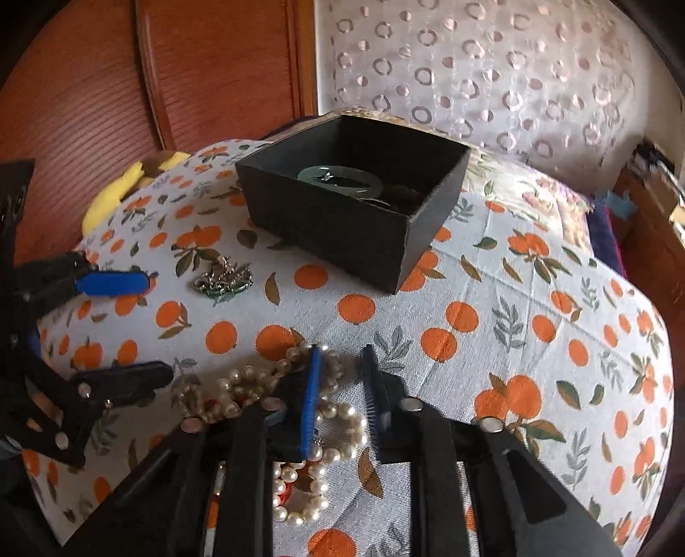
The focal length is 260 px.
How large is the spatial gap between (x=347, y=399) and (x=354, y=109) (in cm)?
143.1

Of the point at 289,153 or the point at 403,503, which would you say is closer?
the point at 403,503

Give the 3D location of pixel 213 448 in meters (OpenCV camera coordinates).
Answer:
(-0.038, 0.048, 0.062)

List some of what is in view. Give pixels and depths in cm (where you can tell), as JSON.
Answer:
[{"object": "pearl necklace", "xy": [331, 456]}, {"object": "black box", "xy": [343, 223], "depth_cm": 13.3}, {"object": "pale green bangle", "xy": [341, 180]}, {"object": "orange-print cloth", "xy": [514, 343], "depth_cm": 12.9}]

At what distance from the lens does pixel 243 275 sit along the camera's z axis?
0.540 ft

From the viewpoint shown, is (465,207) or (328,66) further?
(328,66)

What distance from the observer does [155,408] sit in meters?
0.109

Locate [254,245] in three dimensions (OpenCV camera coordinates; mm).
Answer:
(-64, -32, 183)

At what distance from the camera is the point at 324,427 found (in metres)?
0.108

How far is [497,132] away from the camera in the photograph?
136.8 centimetres

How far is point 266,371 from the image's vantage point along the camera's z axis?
4.89 inches

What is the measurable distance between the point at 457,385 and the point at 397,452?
2.57 inches

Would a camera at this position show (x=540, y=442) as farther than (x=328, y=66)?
No

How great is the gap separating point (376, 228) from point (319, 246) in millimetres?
51

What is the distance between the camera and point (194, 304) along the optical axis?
0.499ft

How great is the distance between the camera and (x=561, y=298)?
0.145 metres

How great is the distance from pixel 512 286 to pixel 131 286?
269mm

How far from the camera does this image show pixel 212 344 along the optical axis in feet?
0.443
